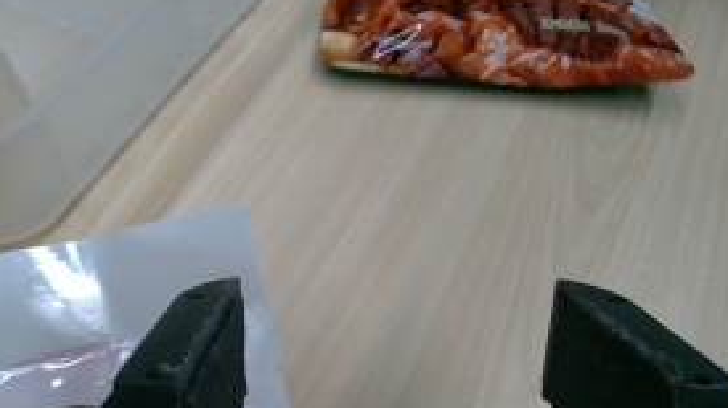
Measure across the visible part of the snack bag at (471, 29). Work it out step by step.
Actual size ≈ 15.0 cm
Edge pixels: (321, 29), (663, 29)
Size in the image = 663 - 321 = 342 px
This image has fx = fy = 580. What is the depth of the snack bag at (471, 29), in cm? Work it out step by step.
Depth = focal length * actual size / size in the image = 580 * 15.0 / 342 = 25.4 cm
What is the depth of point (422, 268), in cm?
20.0
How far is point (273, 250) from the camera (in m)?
0.20
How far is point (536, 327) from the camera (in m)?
0.19
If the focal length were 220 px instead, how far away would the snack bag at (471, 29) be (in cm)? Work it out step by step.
Depth = focal length * actual size / size in the image = 220 * 15.0 / 342 = 9.6 cm
